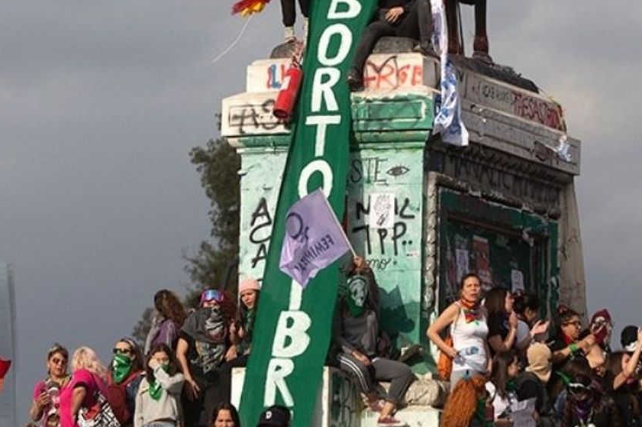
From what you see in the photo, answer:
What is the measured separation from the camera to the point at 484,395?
22.4 m

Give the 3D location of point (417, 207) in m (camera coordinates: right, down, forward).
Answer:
(0.87, -0.05, 24.79)

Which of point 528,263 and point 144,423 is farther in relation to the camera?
point 528,263

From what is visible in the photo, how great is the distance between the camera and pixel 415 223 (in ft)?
81.4

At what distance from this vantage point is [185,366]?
2288 centimetres

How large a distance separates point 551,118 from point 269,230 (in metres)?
3.86

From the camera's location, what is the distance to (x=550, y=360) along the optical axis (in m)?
23.5

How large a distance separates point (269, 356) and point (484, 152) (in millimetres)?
3344

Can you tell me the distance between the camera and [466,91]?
25.7 metres

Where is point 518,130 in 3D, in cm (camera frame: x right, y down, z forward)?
(190, -80, 2661)

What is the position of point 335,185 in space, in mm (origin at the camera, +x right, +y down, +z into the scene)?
(129, -251, 24630)

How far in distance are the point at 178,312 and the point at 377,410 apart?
1.89m

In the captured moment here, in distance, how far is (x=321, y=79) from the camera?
25.1 metres

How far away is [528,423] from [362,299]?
215 centimetres

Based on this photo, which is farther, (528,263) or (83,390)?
(528,263)

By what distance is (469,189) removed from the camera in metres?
25.6

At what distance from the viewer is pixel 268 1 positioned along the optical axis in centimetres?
2641

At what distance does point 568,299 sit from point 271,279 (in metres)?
4.46

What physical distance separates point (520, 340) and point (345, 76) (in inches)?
117

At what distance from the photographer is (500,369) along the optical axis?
916 inches
